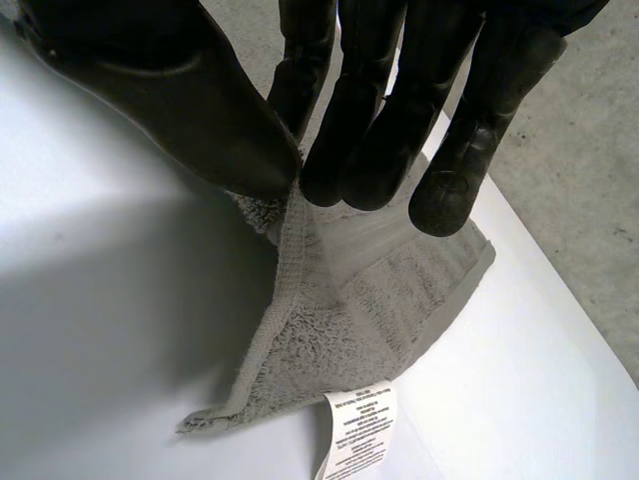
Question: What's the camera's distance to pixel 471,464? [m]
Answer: 0.237 m

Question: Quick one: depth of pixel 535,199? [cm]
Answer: 64.5 cm

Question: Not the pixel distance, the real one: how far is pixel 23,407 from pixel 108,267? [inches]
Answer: 2.2 in

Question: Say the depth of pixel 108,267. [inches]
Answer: 6.4 in

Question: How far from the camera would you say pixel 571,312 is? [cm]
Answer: 56.7 cm

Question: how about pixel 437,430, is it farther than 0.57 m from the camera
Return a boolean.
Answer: false

